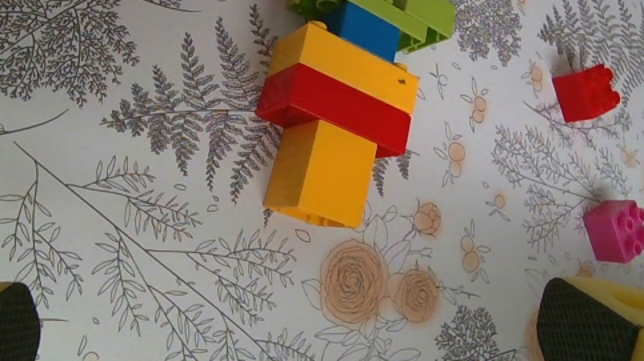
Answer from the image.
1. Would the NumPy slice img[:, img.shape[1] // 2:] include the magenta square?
yes
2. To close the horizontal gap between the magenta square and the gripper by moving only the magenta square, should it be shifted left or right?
left
